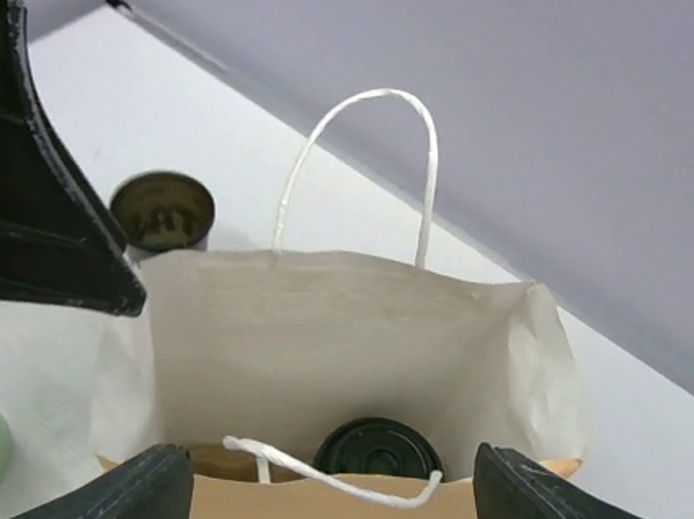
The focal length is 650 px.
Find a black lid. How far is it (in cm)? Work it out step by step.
Location: (376, 446)
Edge pixels: (321, 444), (435, 450)
Size in pixels = sqrt((435 - 321)^2 + (450 - 444)^2) = 114 px
Physical size ≈ 7.9 cm
Distance from the camera = focal length * physical size / size in pixels = 650 * 7.9 / 114 = 45.0 cm
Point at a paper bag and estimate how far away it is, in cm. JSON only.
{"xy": [257, 351], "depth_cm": 40.2}
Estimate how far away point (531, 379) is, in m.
0.346
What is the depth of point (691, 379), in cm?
65.8
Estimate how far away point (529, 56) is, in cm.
55.9
